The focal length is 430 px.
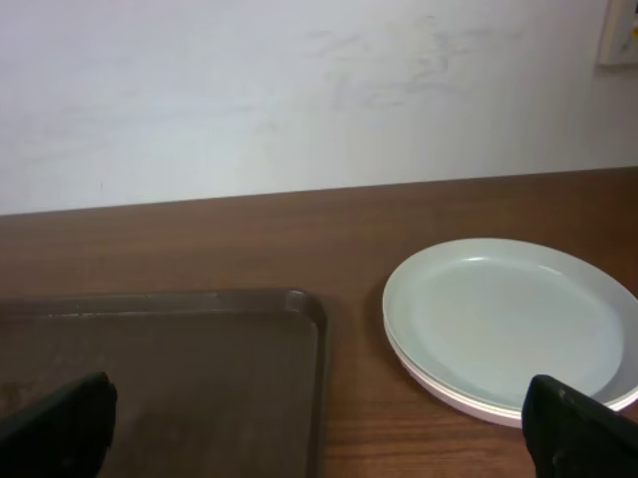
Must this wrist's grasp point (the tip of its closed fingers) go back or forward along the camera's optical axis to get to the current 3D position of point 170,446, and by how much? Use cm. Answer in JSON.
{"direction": "forward", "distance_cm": 18.6}

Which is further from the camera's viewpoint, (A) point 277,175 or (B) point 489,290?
(A) point 277,175

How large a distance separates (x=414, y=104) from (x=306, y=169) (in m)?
0.171

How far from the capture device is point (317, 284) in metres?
0.427

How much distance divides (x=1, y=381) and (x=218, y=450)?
0.207 metres

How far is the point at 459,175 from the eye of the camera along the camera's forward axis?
0.623 meters

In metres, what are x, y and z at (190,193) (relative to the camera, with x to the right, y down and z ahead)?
(-0.191, -0.068, 0.640)

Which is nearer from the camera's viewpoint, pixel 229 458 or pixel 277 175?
pixel 229 458

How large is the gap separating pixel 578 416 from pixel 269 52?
548mm

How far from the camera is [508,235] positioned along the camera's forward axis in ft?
1.564

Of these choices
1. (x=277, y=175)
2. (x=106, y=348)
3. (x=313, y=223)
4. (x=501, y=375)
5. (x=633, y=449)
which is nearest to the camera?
(x=633, y=449)

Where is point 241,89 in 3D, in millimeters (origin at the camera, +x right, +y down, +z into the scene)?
(-102, -197, 565)

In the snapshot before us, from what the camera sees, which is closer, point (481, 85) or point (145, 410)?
point (145, 410)

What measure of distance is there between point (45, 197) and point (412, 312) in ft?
1.906

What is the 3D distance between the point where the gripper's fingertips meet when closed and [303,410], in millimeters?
219

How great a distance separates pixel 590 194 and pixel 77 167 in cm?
70.0

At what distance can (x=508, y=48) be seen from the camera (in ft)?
1.765

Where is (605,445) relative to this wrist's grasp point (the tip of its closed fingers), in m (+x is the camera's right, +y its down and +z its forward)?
(0.047, -0.001, -0.026)

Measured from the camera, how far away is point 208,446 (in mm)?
278

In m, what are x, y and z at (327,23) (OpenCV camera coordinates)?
(0.011, -0.264, 0.525)

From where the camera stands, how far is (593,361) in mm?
304

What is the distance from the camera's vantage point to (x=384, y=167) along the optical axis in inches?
24.33

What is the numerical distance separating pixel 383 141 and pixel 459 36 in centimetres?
15.8

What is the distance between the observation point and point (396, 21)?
0.524m

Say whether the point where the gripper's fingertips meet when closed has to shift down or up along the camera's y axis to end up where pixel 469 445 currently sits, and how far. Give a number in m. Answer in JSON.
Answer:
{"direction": "down", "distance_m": 0.092}

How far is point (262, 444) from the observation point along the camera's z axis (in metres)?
0.277

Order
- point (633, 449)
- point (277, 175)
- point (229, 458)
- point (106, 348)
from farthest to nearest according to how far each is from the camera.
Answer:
point (277, 175)
point (106, 348)
point (229, 458)
point (633, 449)
